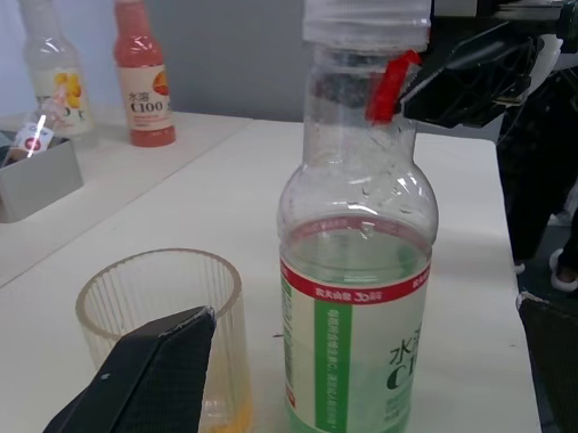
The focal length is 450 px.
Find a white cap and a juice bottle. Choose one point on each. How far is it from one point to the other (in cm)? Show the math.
White cap: at (375, 25), depth ≈ 13.2 cm
Juice bottle: at (139, 57), depth ≈ 58.7 cm
Gap in the image plane ≈ 33.4 cm
Depth gap = 58.7 − 13.2 = 45.5 cm
Total distance = √(gap in the image plane² + depth gap²) = √(33.4² + 45.5²) = 56.4 cm
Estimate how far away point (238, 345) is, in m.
0.205
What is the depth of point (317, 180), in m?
0.164
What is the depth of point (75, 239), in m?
0.414
